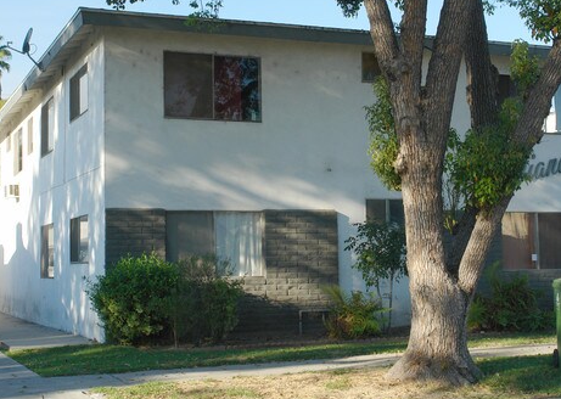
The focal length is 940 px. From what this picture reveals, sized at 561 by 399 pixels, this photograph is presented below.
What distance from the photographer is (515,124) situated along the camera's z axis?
1124 centimetres

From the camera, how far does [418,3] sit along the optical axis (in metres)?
10.9

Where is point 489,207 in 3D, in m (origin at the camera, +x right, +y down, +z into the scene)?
(2.43, 0.09, 10.93)

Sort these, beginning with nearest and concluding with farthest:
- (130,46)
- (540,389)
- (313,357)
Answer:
(540,389) → (313,357) → (130,46)

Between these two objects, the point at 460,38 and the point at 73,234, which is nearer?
the point at 460,38

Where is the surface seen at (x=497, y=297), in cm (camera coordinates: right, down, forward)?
(423, 191, 1844)

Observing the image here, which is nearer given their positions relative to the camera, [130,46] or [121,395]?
[121,395]

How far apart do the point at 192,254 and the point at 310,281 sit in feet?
7.69

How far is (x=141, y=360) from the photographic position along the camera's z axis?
13.9 m

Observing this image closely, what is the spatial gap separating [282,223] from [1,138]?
1433 cm

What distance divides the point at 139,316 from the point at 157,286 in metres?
0.58

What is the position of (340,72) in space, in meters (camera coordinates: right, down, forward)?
(1.19, -2.53, 18.70)

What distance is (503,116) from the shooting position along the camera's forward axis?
37.1 feet

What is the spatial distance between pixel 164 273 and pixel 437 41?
694 centimetres

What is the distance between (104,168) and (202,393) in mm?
7315

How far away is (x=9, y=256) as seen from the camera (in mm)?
27462

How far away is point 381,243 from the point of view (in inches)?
677

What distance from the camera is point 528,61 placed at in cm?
1146

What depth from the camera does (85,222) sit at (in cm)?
1836

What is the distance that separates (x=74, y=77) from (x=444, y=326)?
1120 cm

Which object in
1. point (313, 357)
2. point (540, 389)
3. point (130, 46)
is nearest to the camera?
point (540, 389)

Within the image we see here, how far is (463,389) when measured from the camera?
33.8ft

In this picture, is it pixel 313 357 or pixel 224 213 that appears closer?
pixel 313 357
